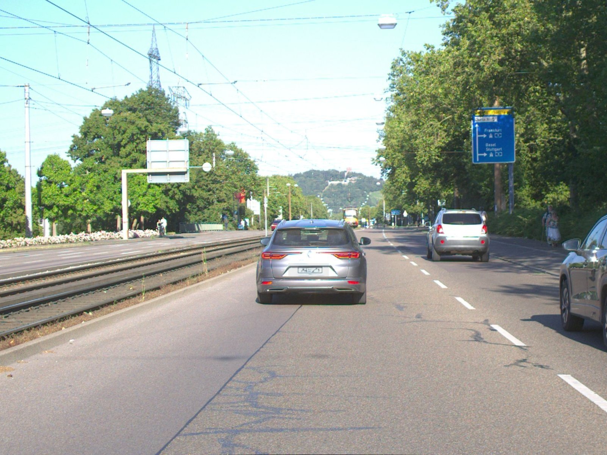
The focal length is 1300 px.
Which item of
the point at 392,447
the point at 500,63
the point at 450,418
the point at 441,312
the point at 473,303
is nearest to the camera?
the point at 392,447

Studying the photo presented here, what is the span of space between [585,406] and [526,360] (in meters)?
3.40

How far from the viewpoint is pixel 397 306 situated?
72.0 feet

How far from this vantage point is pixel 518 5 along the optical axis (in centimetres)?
5348

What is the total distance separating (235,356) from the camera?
13988 mm

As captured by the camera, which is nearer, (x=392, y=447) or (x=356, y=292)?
(x=392, y=447)

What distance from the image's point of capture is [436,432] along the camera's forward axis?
9.06m

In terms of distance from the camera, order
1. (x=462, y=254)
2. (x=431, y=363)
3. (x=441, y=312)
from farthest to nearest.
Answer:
(x=462, y=254) > (x=441, y=312) > (x=431, y=363)

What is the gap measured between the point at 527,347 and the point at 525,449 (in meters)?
7.00

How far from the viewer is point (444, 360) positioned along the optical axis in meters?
14.0

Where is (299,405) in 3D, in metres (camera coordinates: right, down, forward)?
(-0.03, 1.42, 10.45)

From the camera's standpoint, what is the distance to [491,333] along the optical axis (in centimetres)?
1732

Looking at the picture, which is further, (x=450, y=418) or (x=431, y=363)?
(x=431, y=363)

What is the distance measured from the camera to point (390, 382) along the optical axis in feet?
39.4

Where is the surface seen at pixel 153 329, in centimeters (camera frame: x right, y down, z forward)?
(-198, 134, 1719)

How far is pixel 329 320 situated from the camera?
19.1 metres

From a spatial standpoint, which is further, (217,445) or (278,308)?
(278,308)

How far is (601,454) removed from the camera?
335 inches

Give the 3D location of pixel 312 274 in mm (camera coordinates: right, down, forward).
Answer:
(145, 743, 20662)

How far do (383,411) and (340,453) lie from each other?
182cm

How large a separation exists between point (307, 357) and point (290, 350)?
558 millimetres

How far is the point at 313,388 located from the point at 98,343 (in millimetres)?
4469

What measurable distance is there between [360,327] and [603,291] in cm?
361
